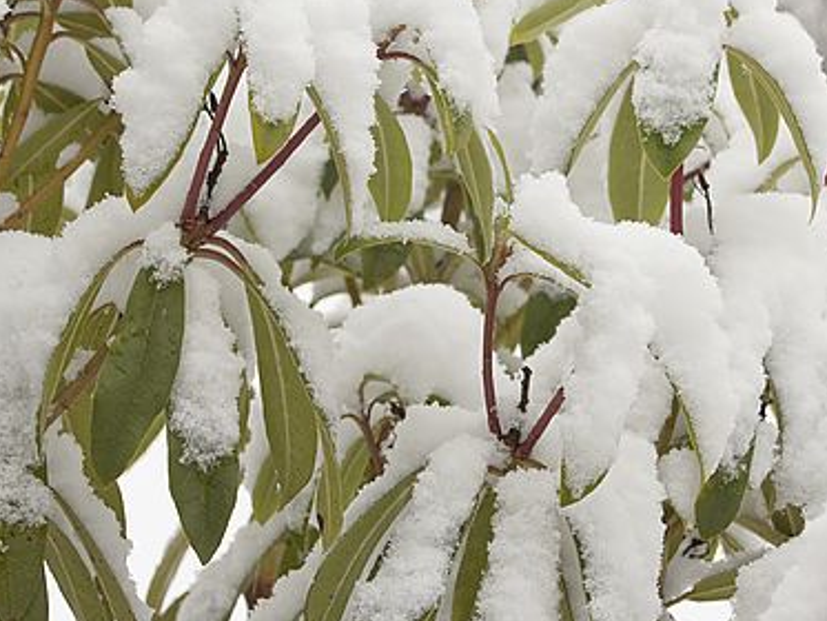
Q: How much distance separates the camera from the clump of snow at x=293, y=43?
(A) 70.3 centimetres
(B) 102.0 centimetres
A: (B)
